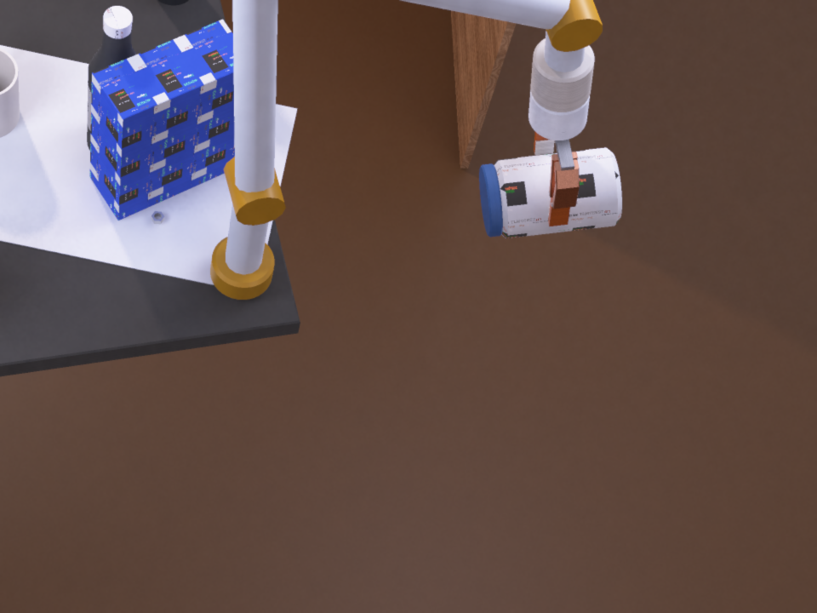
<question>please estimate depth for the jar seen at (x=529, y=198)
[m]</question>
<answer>about 2.11 meters</answer>
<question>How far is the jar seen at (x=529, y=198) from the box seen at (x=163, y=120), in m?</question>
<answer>about 0.41 meters</answer>
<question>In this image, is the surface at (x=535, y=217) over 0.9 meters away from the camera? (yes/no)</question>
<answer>yes</answer>
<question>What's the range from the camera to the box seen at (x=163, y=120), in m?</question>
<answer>about 2.02 meters</answer>
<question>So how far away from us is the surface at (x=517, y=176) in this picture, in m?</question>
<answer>about 2.12 meters</answer>
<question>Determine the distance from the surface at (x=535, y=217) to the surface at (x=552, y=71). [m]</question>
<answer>about 0.23 meters</answer>
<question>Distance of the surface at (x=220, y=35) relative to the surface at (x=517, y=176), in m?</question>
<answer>about 0.36 meters</answer>
